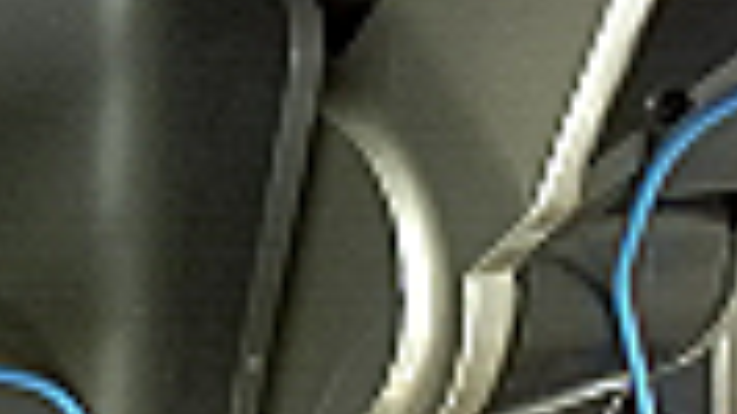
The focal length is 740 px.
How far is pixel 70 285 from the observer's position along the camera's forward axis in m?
0.215

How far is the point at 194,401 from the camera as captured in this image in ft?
0.764

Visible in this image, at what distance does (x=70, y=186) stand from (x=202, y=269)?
0.046 m

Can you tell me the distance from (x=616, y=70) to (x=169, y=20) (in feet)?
0.393

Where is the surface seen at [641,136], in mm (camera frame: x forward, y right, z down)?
(175, 60, -15)

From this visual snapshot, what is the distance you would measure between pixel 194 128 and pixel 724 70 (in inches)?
5.29

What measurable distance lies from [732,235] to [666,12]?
0.134m

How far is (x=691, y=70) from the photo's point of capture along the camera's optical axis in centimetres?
17.0

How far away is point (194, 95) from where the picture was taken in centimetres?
21.5

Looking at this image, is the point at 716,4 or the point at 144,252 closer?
the point at 716,4

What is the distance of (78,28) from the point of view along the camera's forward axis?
204mm

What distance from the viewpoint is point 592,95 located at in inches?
6.95

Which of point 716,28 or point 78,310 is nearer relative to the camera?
point 716,28

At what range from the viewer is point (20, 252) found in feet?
0.669

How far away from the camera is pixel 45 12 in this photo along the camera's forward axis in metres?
0.197

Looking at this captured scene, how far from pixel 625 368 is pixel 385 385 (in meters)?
0.099

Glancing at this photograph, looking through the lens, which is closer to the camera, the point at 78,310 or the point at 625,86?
the point at 625,86

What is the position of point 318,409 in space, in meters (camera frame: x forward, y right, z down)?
(0.224, -0.015, 0.062)

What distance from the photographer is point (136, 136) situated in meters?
0.218

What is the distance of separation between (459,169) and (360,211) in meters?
0.031

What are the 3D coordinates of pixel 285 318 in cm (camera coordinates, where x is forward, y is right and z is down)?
(23.4, -2.7, 3.6)
